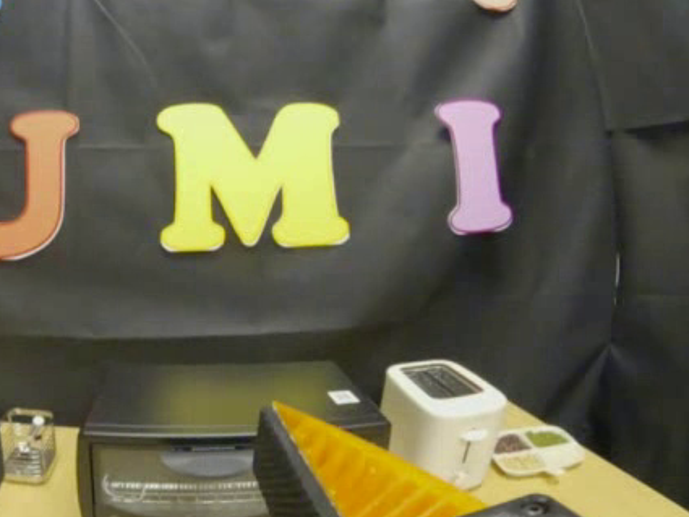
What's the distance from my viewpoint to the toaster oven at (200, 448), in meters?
0.489 m
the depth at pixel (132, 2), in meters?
0.818 m
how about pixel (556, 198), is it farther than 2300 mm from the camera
No
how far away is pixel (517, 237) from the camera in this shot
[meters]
1.129 m
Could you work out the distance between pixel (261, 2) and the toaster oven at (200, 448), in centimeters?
91.2 cm
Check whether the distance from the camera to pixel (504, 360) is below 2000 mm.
Yes
